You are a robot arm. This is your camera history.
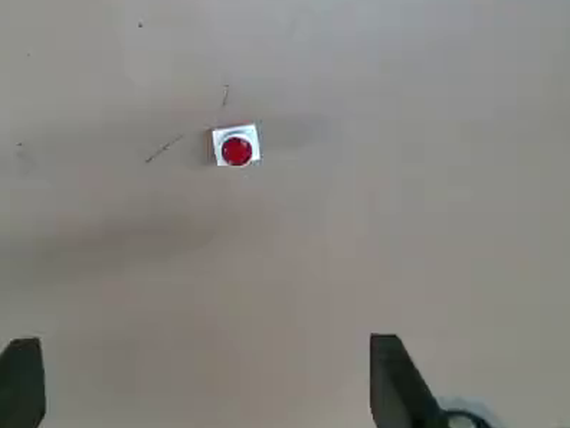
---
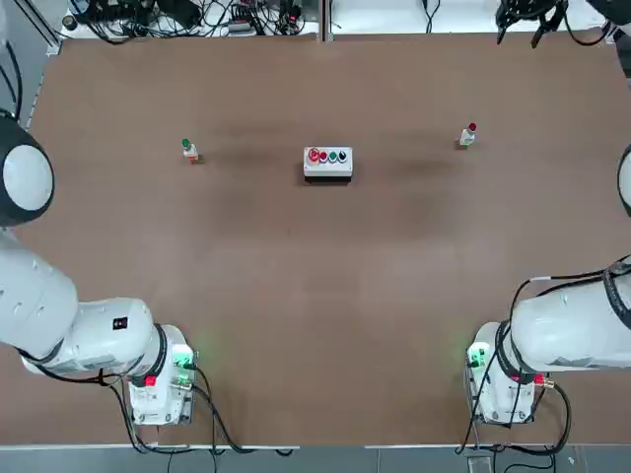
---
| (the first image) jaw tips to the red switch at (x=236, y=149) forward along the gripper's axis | 28.8cm |
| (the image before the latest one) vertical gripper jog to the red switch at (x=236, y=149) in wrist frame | 1.8cm up |
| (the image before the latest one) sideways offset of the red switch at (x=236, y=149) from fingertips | 0.3cm to the right |
